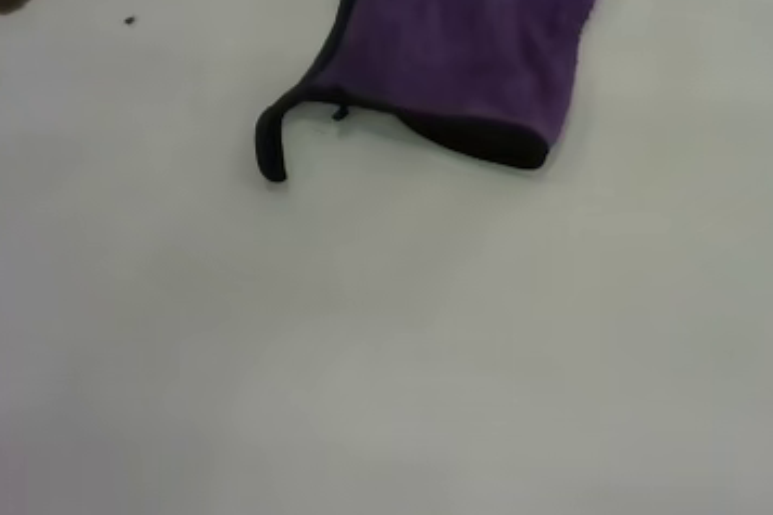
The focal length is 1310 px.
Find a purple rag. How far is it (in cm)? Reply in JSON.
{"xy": [466, 7], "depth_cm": 57.3}
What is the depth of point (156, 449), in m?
0.477
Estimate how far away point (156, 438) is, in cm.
47.9
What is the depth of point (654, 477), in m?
0.478
